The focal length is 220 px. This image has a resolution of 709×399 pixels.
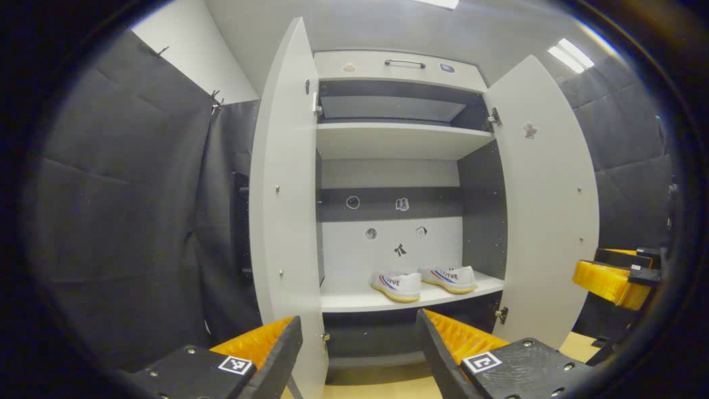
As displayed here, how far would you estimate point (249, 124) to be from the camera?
1.078 metres

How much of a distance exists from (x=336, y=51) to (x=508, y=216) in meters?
0.719

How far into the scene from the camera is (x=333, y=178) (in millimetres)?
764

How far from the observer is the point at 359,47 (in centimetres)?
52.0

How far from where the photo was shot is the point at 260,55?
1.892 metres

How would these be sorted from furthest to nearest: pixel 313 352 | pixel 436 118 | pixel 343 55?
pixel 436 118
pixel 343 55
pixel 313 352

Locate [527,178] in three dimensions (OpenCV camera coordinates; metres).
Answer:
(0.391, -0.059, 0.372)

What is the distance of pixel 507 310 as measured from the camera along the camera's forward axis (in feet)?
1.242

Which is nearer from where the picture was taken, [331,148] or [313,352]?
[313,352]

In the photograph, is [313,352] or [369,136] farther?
[369,136]

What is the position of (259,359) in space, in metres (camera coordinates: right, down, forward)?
(-0.051, 0.095, 0.075)

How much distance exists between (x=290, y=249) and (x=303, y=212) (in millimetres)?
90

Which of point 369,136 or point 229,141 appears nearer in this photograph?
point 369,136

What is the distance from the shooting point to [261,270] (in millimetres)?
178

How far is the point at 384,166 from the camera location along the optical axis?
77.4cm

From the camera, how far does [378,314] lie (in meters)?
0.683

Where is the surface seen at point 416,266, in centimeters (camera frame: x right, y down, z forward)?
(23.0, 27.6, 73.7)

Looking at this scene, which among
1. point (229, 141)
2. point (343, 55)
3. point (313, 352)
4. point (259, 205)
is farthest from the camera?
point (229, 141)

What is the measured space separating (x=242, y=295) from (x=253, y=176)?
1021 mm

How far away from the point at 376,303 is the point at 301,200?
0.333 metres

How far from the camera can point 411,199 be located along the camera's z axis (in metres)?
0.762

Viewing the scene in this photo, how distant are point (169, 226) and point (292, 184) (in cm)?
87.0

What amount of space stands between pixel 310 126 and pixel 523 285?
0.626m
